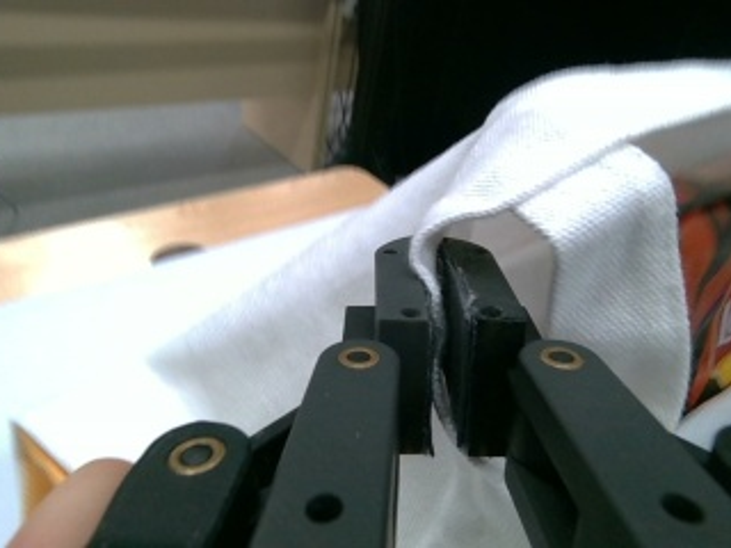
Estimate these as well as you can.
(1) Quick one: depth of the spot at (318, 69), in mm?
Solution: Approximately 1781 millimeters
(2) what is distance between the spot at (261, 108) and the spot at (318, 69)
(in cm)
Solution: Approximately 45.2 centimeters
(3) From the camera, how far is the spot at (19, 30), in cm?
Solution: Approximately 117.0 centimeters
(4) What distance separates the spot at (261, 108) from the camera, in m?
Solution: Approximately 2.137 meters
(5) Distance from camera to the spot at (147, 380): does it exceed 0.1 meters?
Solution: Yes
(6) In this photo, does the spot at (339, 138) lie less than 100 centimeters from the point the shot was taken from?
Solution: No
